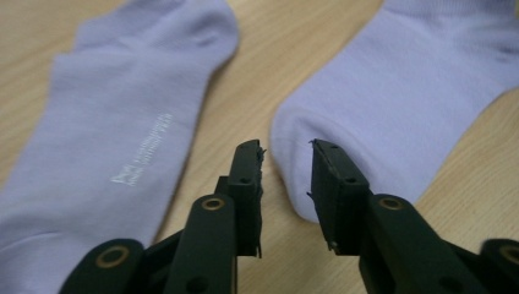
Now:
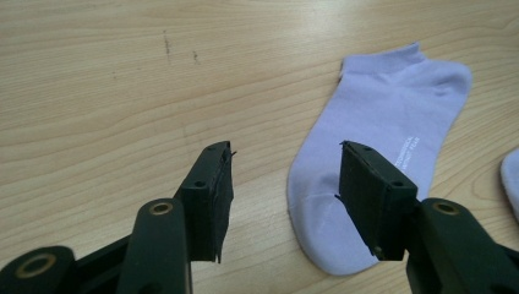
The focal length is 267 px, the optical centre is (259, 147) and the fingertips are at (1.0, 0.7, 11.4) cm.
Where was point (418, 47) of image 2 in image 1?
out of view
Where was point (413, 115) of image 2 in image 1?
[159, 85]
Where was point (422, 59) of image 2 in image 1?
[181, 2]
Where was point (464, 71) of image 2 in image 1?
[219, 7]
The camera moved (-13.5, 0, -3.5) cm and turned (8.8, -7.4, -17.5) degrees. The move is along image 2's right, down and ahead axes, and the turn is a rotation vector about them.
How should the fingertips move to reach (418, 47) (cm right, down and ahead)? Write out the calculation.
Same point in image 1: out of view, so can't triangulate
Depth ≈ 21.2 cm
Right of the camera = (x - centre x) * depth / focal length = (418 - 259) * 21.2 / 267 = 12.6 cm
Down from the camera = (y - centre y) * depth / focal length = (47 - 147) * 21.2 / 267 = -7.9 cm
Offset = (right, down, depth) - fingertips = (12.6, -7.9, 21.2) - (1.0, 0.7, 11.4) = (11.6, -8.6, 9.8) cm
Between the fingers? no
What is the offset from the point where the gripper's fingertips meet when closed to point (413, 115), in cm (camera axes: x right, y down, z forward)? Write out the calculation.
Same point in image 1: (159, 85)
Lens distortion: small
Without the rotation = (159, 85) rotated by (-8.8, 7.4, 17.5) degrees = (214, 108)
Disparity in x = 214 - 413 = -199 px
Pixels from centre = 214 - 259 = -45 px
Depth = (focal length * move right - pixels from centre * move ahead) / disparity = (267 * (-13.5) - (-45) * (-3.5)) / (-199) = (-3604.5 - 157.5) / (-199) = -3762 / (-199) = 18.9 cm
Right of the camera = (x - centre x) * depth / focal length = (413 - 259) * 18.9 / 267 = 10.9 cm
Down from the camera = (y - centre y) * depth / focal length = (115 - 147) * 18.9 / 267 = -2.3 cm
Offset = (right, down, depth) - fingertips = (10.9, -2.3, 18.9) - (1.0, 0.7, 11.4) = (9.9, -3.0, 7.5) cm
Between the fingers? no
